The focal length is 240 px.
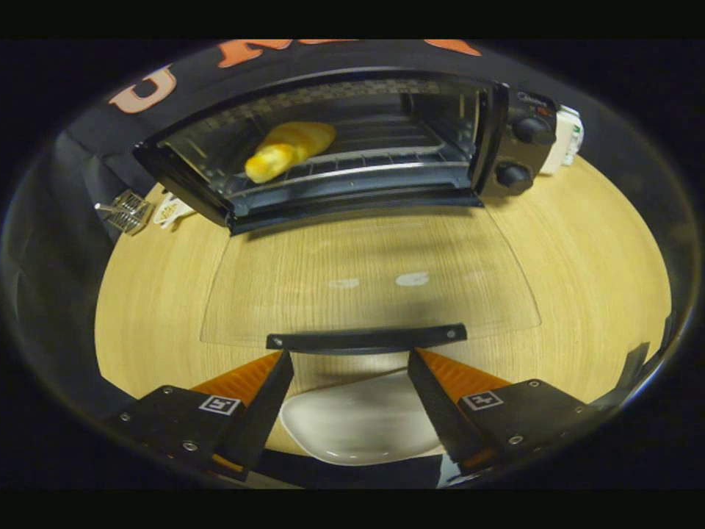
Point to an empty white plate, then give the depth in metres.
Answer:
(360, 425), 0.161 metres

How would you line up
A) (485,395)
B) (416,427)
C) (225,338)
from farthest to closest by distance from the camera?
(225,338) → (416,427) → (485,395)

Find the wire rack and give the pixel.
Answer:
(385, 158)

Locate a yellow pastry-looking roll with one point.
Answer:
[290, 151]

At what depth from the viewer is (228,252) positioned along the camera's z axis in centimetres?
28.8

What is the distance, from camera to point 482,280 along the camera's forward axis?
21.1 centimetres

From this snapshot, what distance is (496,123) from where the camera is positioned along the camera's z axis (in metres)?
0.12

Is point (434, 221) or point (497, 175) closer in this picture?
point (497, 175)

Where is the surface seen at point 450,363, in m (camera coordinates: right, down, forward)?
(0.056, 0.063, 0.116)

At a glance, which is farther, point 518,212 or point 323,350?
point 518,212

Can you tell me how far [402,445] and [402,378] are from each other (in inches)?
2.98

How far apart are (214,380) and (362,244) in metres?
0.20

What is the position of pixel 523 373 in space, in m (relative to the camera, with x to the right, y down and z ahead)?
(0.161, 0.114, 0.159)

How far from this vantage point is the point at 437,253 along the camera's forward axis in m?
0.23

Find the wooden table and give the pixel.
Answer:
[606, 278]

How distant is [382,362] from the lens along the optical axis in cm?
19.0

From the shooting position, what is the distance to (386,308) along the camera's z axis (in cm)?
21.6

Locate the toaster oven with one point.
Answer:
[341,147]

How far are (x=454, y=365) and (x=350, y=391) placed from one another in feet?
0.35

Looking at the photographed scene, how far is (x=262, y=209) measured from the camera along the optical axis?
0.26m

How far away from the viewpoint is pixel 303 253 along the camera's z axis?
0.858 ft

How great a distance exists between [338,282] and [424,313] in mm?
90
